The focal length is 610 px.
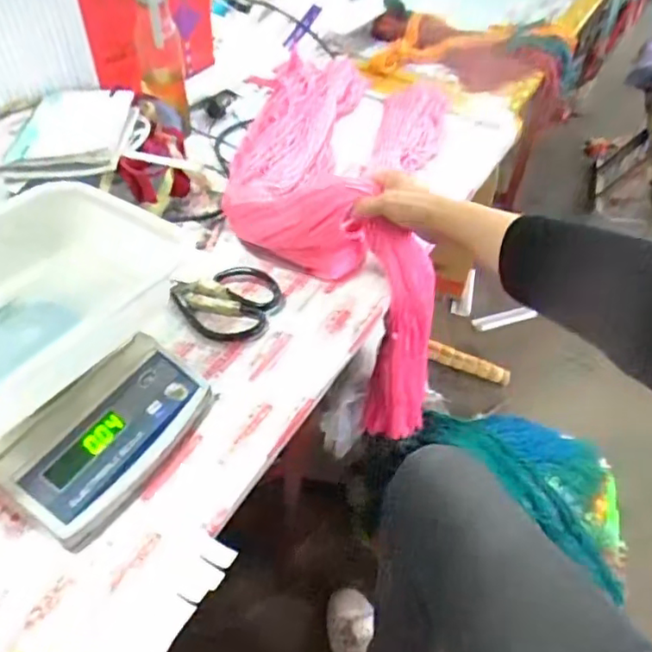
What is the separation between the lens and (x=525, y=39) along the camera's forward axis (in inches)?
52.92

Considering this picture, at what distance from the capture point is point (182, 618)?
460 mm

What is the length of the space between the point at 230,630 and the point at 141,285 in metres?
0.69

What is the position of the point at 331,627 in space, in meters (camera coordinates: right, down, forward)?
(0.010, 0.515, 1.035)

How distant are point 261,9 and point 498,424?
0.95 meters

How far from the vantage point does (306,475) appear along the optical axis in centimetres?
111.7

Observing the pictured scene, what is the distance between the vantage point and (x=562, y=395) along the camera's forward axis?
1565mm

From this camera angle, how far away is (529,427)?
114.2 cm

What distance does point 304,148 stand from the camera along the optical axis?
37.30 inches

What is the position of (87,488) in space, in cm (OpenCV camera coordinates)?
(-19.7, 13.4, 50.0)

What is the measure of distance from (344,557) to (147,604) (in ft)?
2.30

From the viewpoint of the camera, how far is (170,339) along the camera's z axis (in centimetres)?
67.0

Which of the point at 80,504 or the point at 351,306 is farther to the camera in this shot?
the point at 351,306

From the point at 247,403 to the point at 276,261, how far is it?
0.741 ft

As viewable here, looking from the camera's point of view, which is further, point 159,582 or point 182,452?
point 182,452

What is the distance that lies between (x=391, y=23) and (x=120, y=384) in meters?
1.08

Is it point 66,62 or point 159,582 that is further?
point 66,62

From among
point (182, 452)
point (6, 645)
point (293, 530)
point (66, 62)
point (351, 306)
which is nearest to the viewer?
point (6, 645)

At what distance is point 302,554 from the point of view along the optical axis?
1.11 meters

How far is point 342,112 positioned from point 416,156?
20.2 cm

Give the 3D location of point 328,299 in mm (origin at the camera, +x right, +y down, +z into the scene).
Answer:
(3, -31, 723)

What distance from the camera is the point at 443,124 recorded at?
3.555 ft

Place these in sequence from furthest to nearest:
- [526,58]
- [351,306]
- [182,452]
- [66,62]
[526,58] → [66,62] → [351,306] → [182,452]
